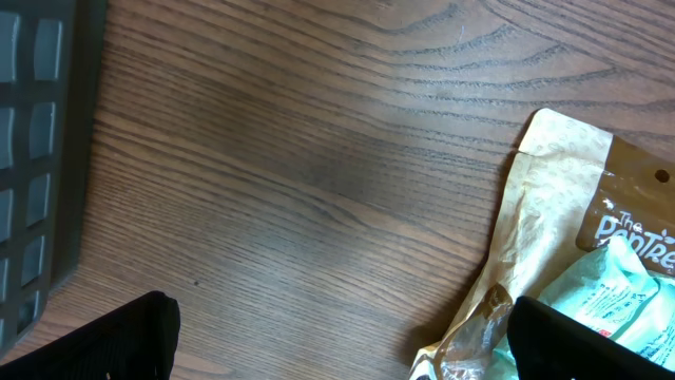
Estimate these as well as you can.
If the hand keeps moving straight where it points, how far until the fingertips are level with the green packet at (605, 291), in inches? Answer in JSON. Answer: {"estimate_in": 2}
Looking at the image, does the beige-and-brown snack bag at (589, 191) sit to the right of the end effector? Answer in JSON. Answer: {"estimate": true}
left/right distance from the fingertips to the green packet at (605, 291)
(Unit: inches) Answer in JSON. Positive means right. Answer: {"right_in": 5}
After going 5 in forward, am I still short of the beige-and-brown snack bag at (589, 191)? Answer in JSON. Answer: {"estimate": false}
